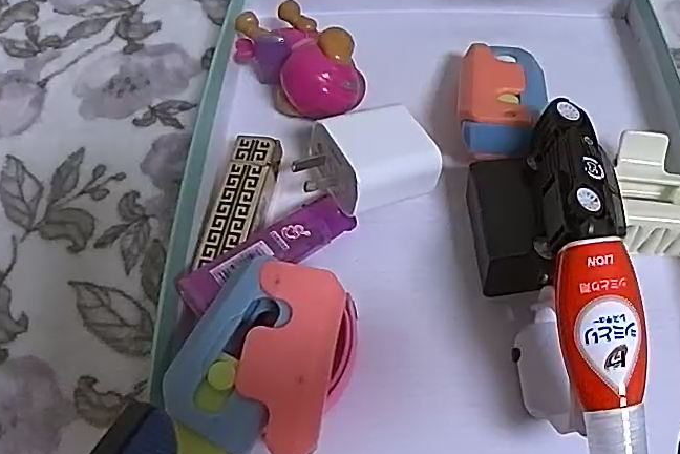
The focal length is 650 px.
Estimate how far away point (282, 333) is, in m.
0.217
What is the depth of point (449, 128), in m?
0.316
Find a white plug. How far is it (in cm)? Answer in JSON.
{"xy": [378, 157], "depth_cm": 26.3}
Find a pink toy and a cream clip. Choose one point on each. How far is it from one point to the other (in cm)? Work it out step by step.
Pink toy: at (311, 76), depth ≈ 28.9 cm
Cream clip: at (663, 193), depth ≈ 28.0 cm
Offset in the image plane ≈ 17.0 cm
Depth offset = 28.9 - 28.0 = 0.9 cm
Straight-line distance = √(offset in the image plane² + depth offset²) = √(17.0² + 0.9²) = 17.0 cm
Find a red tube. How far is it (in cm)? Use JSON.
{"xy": [604, 325], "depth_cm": 18.8}
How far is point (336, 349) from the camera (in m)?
0.243
